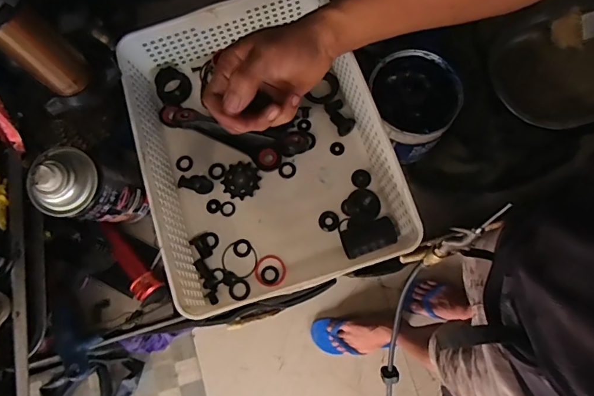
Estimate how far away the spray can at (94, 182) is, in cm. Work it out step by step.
Opposite edges: (25, 179), (144, 191)
True size ~ 11.9 cm
Size in pixels = sqrt((144 - 25)**2 + (191 - 179)**2) = 120 px
Focal length ~ 430 px
Distance from the camera = focal length * true size / size in pixels = 430 * 11.9 / 120 = 42.6 cm
